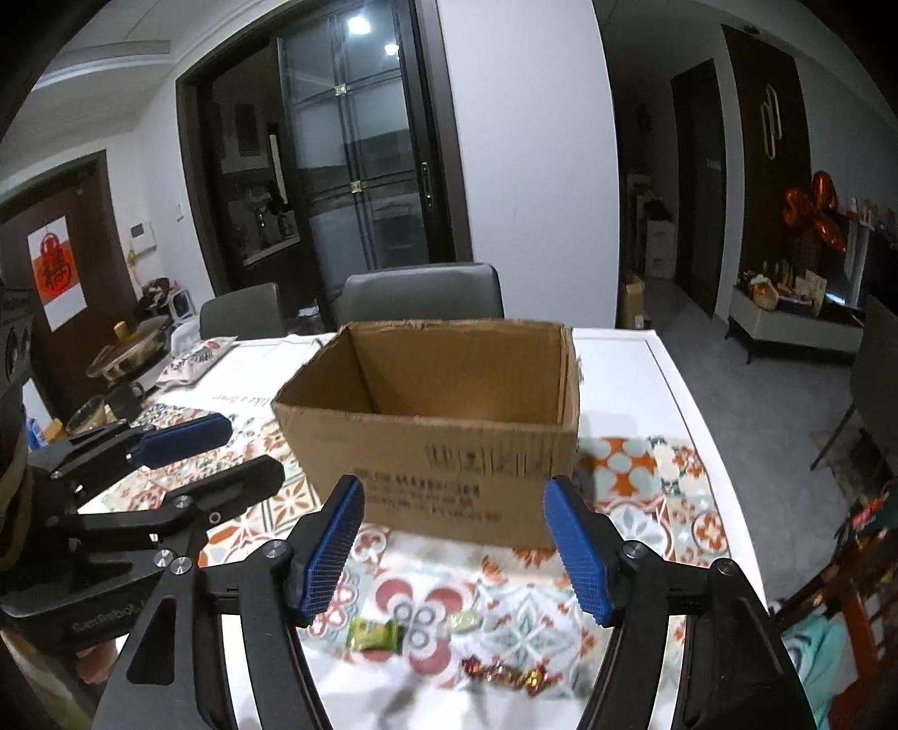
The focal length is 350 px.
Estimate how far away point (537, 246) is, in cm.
126.7
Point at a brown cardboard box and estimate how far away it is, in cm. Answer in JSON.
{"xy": [400, 393], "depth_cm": 40.0}
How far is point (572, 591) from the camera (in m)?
0.242
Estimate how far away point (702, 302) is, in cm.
232.0
